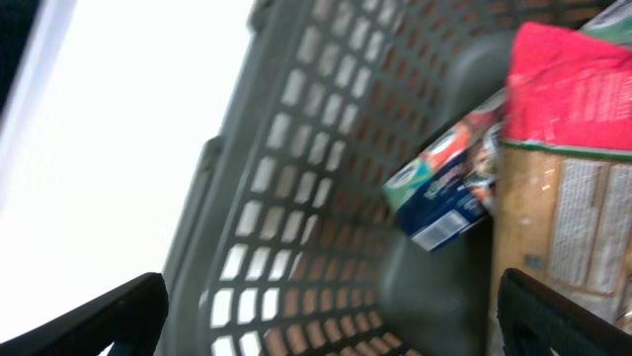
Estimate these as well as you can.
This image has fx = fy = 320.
- Which has the larger depth value, the spot at pixel [102, 332] or the spot at pixel [276, 71]?
- The spot at pixel [276, 71] is the more distant one.
- So how far away from us is the spot at pixel [111, 67] in this picture?
- It's about 29.7 cm away.
- Please tell me the depth of the spot at pixel [87, 102] as seen from the camera.
- 29.1 cm from the camera.
